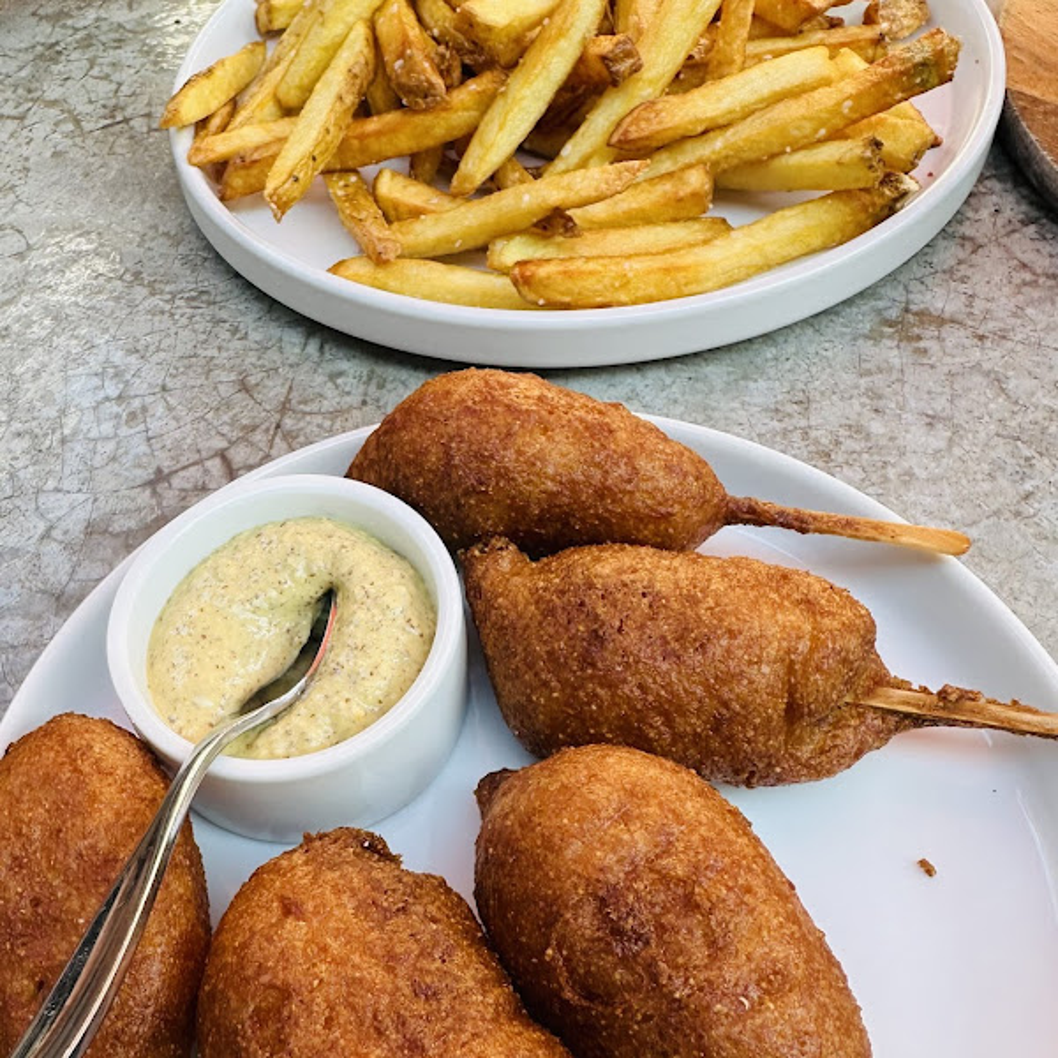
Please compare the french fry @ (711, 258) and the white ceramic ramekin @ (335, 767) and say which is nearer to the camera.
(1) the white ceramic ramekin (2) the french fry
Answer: (1) the white ceramic ramekin
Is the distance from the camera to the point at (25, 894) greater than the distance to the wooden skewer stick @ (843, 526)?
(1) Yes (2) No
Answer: (2) No
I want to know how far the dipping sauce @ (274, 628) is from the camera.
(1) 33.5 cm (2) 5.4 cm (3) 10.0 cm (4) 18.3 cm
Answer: (1) 33.5 cm
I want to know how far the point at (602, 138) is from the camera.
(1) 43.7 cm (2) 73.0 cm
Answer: (1) 43.7 cm
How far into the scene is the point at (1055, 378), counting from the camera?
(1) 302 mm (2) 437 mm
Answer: (2) 437 mm
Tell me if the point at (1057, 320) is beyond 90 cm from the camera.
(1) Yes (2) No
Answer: (2) No
